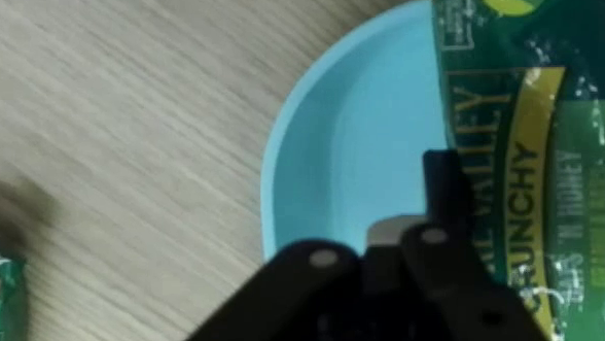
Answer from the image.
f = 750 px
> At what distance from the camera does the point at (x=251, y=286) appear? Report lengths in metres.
Approximately 0.116 metres
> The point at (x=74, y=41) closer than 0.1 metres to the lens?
No
